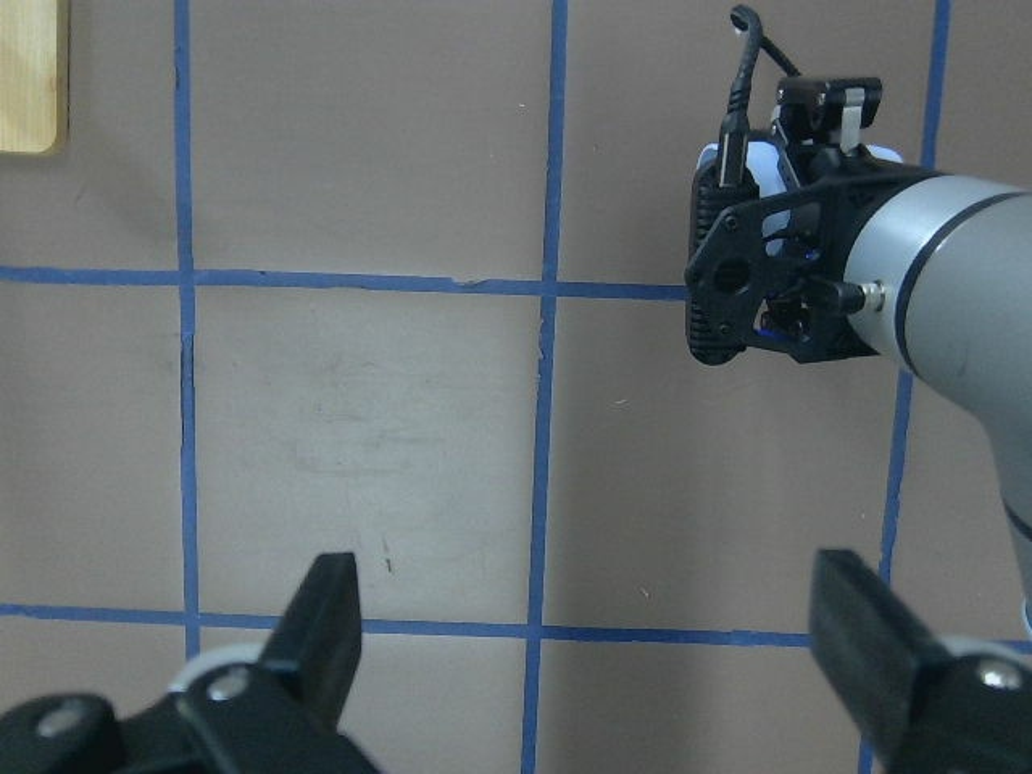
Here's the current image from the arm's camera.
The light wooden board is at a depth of 469 mm.
